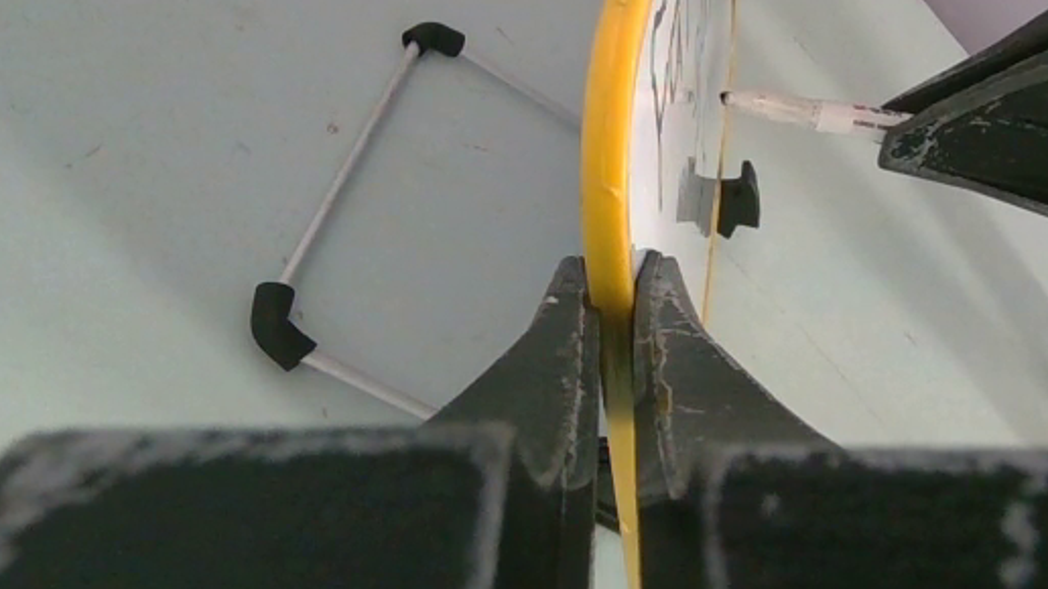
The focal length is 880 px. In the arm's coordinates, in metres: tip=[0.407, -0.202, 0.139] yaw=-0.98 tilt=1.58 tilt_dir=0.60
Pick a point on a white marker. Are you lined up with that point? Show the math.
White marker: at (827, 116)
Where the gripper would land, going straight down: (329, 517)
Offset right in the image ≈ 0.093 m
Offset up in the image ≈ 0.110 m
Image right, in the arm's axes = (cos(yaw), sin(yaw)) = (cos(-0.98), sin(-0.98)) = (0.557, -0.830)
Image up, in the arm's axes = (-sin(yaw), cos(yaw)) = (0.830, 0.557)
Move = offset right × image right + offset up × image up = 0.093 × (0.557, -0.830) + 0.110 × (0.830, 0.557) = (0.143, -0.016) m
New position = tip + move = (0.407, -0.202) + (0.143, -0.016) = (0.550, -0.218) m
Length of the move = √(0.143² + (-0.016)²) = 0.144 m
Lined up (within 0.02 m)? 0.144 ≥ 0.02, so no
